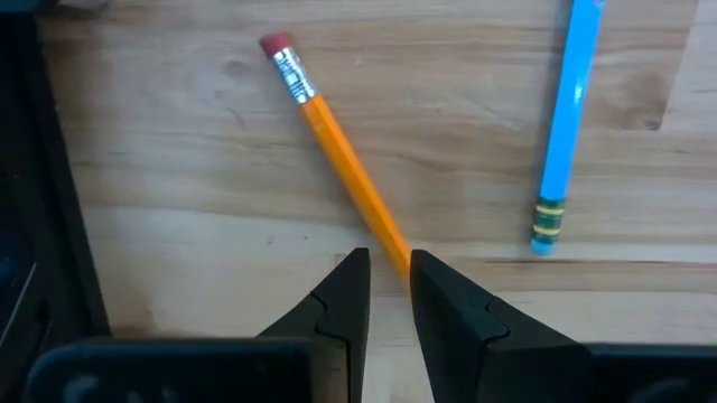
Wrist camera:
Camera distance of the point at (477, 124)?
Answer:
107 mm.
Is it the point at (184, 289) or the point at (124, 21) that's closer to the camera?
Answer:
The point at (124, 21).
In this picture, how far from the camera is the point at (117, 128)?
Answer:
111 mm.
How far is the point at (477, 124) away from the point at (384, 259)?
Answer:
52 mm.
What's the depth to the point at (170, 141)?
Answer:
112 mm.
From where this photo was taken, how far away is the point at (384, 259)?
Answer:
123 mm.
